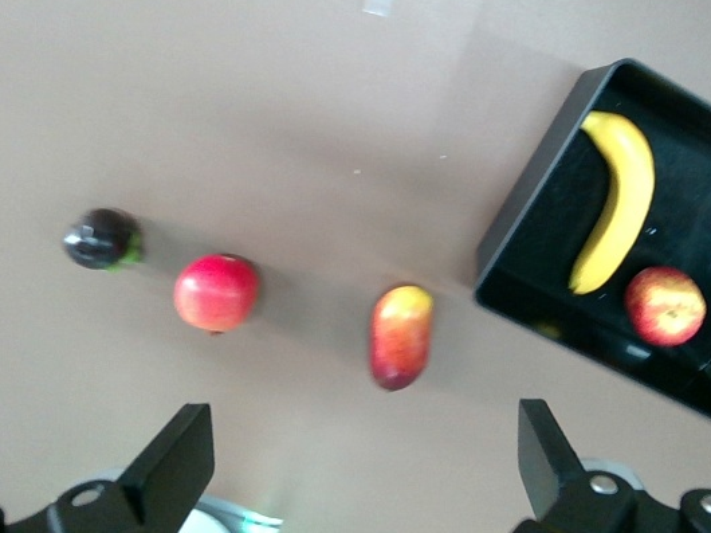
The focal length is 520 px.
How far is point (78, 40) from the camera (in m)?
0.507
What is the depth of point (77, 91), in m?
0.522
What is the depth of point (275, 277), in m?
0.576
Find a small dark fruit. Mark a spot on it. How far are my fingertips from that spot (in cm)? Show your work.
Where the fingertips would meet: pixel (368, 413), depth: about 16.4 cm
Small dark fruit: pixel (101, 239), depth: about 51.9 cm
Forward = object depth - fingertip depth = 51.9 - 16.4 = 35.5 cm
Right of the fingertips: about -29.1 cm
Down from the fingertips: about -3.9 cm
Straight-line distance = sqrt(forward^2 + right^2 + down^2) = sqrt(35.5^2 + (-29.1)^2 + (-3.9)^2) = 46.1 cm
